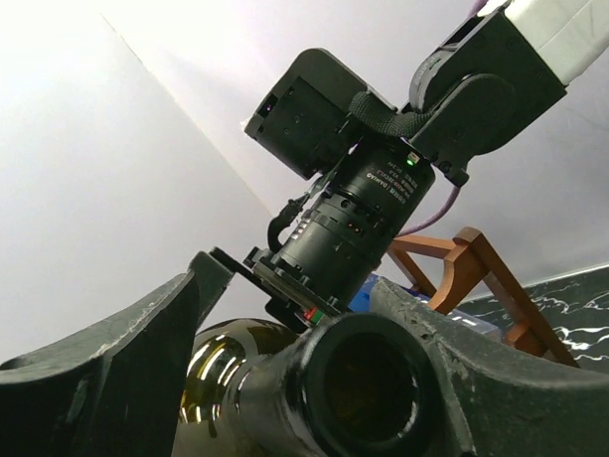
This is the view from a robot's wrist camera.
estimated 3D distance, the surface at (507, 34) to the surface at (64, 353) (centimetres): 24.1
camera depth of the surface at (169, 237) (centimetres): 78.0
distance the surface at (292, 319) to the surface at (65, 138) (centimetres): 64.3
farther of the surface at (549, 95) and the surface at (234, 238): surface at (234, 238)
